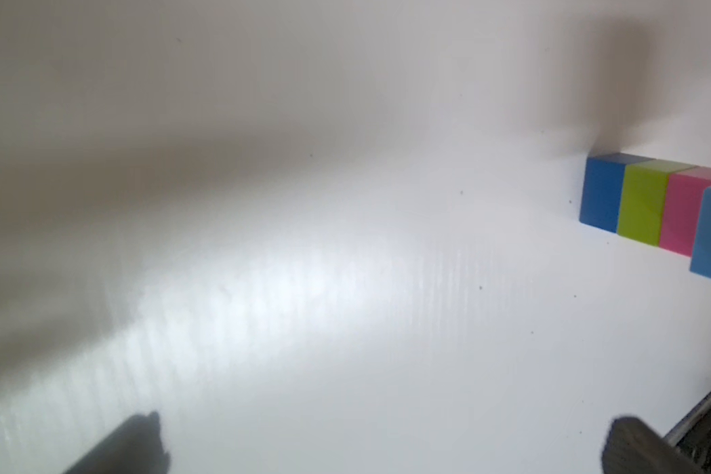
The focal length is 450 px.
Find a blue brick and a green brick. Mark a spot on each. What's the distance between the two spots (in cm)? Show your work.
Blue brick: pixel (606, 169), depth ≈ 21.2 cm
Green brick: pixel (646, 174), depth ≈ 19.7 cm
Difference in the image plane ≈ 1.1 cm
Depth difference = 21.2 - 19.7 = 1.5 cm
Straight-line distance = √(difference in the image plane² + depth difference²) = √(1.1² + 1.5²) = 1.9 cm
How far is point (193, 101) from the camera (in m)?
0.115
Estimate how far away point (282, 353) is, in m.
0.145
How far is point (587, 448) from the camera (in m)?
0.283
